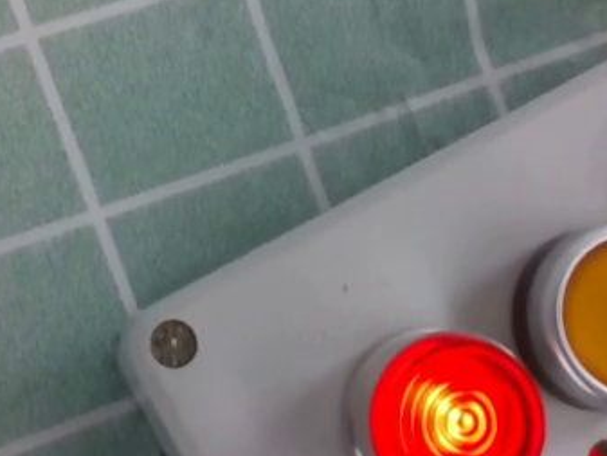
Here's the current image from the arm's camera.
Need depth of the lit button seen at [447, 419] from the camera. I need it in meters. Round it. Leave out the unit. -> 0.15
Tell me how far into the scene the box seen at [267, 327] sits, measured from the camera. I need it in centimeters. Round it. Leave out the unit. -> 16
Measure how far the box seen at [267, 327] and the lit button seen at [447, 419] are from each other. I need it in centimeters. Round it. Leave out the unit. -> 3
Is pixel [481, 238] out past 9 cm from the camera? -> Yes
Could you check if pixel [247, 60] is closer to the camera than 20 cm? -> No
